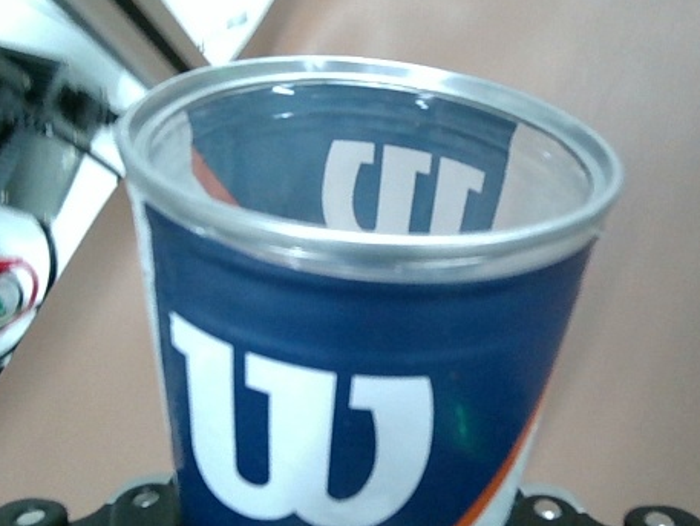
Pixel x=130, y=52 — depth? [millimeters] 349 mm
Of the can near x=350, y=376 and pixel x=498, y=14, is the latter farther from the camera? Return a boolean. true
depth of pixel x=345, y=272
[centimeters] 7.1 cm
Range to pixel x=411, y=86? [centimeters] 13.0 cm
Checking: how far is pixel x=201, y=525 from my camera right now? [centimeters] 9.8 cm
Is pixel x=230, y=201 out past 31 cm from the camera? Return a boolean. false
